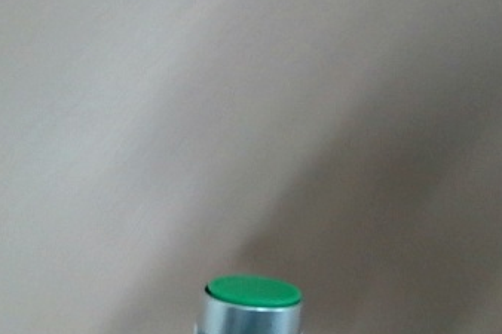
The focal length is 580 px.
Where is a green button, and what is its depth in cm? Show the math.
Location: (251, 291)
Endpoints: (207, 290), (299, 290)
Size in the image = 299 - 207 = 92 px
Physical size ≈ 2.6 cm
Distance = focal length × physical size / size in the image = 580 × 2.6 / 92 = 16.4 cm
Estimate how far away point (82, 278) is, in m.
0.234
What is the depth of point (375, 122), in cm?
23.2
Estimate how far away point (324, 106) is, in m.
0.230
